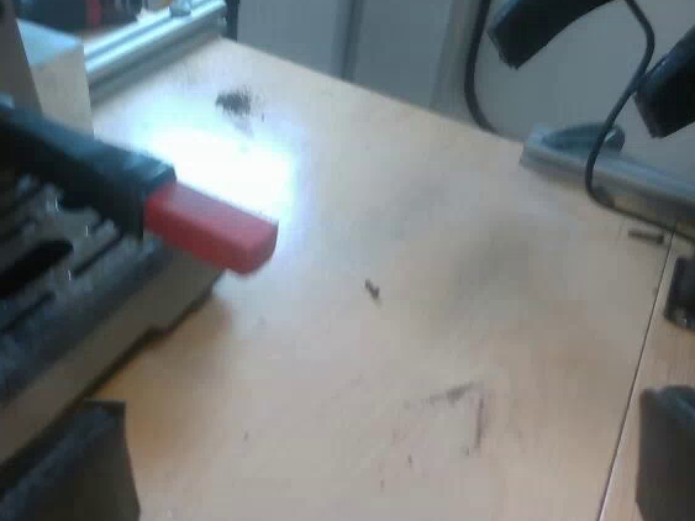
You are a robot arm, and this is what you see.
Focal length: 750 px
Q: How far does the espresso machine at x=30, y=298 lie from the point of view of this shot, in centimeters? Return JSON.
A: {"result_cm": 36.2}
Q: the camera and the wooden table at x=449, y=273 more than 30 centimeters apart? Return JSON.
A: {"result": true}
Q: Please report the distance between the lens and the point at x=677, y=438. Use centimeters. Return JSON.
A: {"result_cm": 10.4}
Q: Which one is closer up, the point at x=27, y=404 or the point at x=630, y=290? Return JSON.
A: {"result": "point at x=27, y=404"}
Q: Which is further into the scene, the point at x=673, y=58 or the point at x=280, y=259? Return JSON.
A: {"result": "point at x=280, y=259"}
